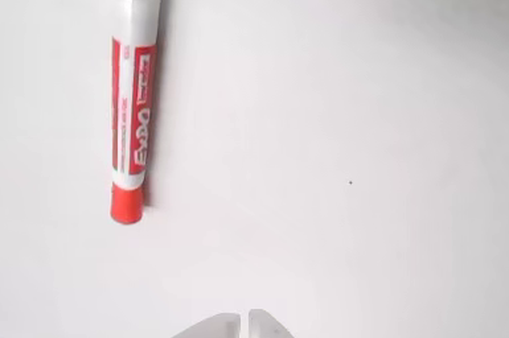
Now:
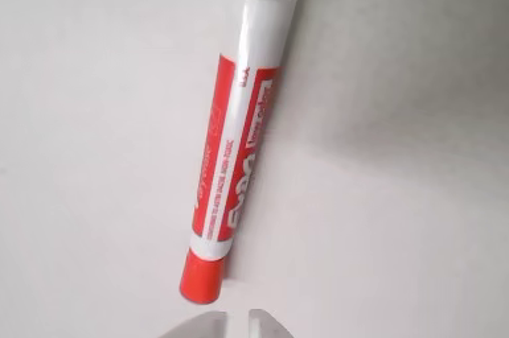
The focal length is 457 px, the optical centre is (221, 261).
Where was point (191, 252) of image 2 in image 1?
[114, 184]
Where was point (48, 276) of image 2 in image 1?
[17, 199]
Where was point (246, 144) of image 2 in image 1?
[137, 101]
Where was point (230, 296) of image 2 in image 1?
[151, 220]
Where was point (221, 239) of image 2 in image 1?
[132, 173]
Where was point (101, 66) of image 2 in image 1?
[37, 36]
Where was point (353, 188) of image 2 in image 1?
[229, 136]
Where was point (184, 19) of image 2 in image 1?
[91, 3]
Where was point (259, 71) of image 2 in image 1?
[137, 49]
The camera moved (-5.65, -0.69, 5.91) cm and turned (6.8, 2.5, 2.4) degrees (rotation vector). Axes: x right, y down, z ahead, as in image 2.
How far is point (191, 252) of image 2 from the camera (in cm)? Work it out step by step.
Same point in image 1: (114, 184)
Lens distortion: small
Without the rotation = (114, 184) rotated by (-6.8, -2.5, -2.4) degrees = (92, 243)
Parallax in x = 92 − 191 = -99 px
Pixels from centre = 92 − 221 = -129 px
Depth = (focal length × move right − pixels from centre × move ahead) ÷ parallax = (457 × (-5.65) − (-129) × 5.91) ÷ (-99) = (-2582.05 − (-762.39)) ÷ (-99) = -1819.66 ÷ (-99) = 18.4 cm
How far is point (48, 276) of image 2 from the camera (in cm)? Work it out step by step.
Same point in image 1: (17, 199)
Lens distortion: small
Without the rotation = (17, 199) rotated by (-6.8, -2.5, -2.4) degrees = (-7, 262)
Parallax in x = -7 − 48 = -55 px
Pixels from centre = -7 − 221 = -228 px
Depth = (focal length × move right − pixels from centre × move ahead) ÷ parallax = (457 × (-5.65) − (-228) × 5.91) ÷ (-55) = (-2582.05 − (-1347.48)) ÷ (-55) = -1234.57 ÷ (-55) = 22.4 cm
